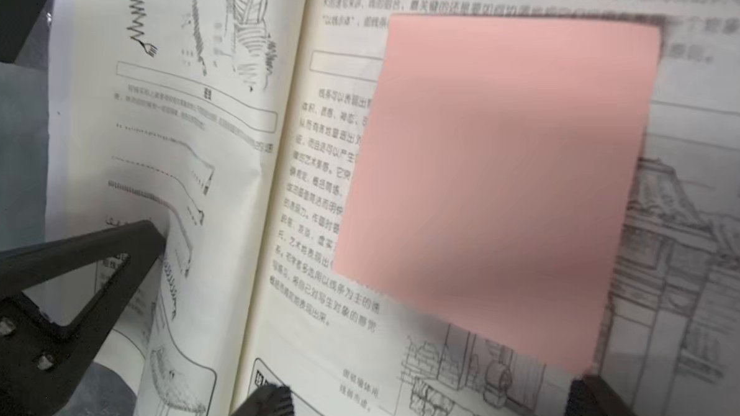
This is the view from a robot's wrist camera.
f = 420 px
Input: Need depth of the pink sticky note at (501, 185) from the camera. No need to be exact.
Output: 111mm
Input: What's the minimum gripper opening that fits around the pink sticky note at (501, 185)? No need to be exact.
Output: 80mm
